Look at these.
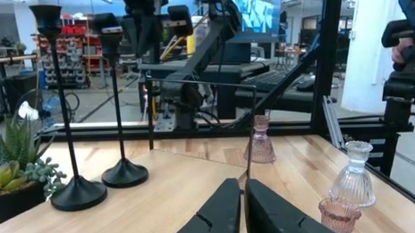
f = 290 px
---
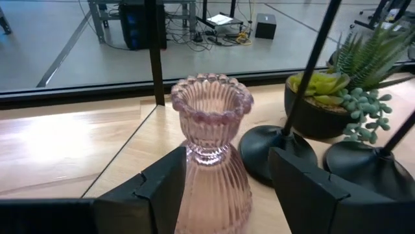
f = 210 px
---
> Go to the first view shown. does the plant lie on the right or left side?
Left
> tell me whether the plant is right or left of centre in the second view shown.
Right
